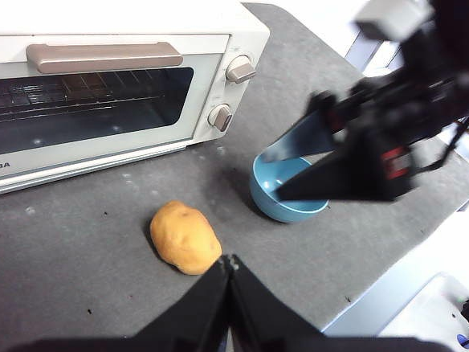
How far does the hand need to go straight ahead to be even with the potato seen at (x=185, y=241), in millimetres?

251 mm

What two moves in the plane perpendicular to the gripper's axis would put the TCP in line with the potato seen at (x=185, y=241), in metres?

left 0.048 m / down 0.119 m

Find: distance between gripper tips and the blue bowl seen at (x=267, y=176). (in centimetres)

44.6 cm

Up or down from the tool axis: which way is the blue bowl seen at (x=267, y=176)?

down

